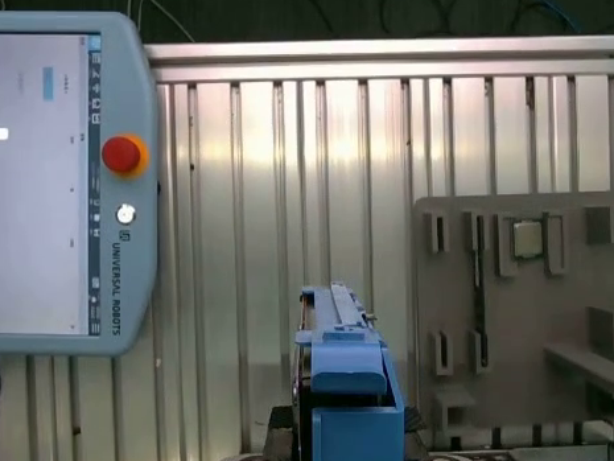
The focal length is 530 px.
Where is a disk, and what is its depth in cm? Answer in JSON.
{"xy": [346, 414], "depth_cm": 12.0}
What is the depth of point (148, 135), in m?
0.446
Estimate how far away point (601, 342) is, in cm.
47.1
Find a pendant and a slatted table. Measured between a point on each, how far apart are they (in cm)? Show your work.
Pendant: at (13, 184), depth ≈ 45.2 cm
Slatted table: at (233, 198), depth ≈ 48.9 cm
Difference in the image plane ≈ 18.6 cm
Depth difference = 48.9 − 45.2 = 3.7 cm
Straight-line distance = √(difference in the image plane² + depth difference²) = √(18.6² + 3.7²) = 19.0 cm
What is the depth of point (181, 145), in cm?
48.7
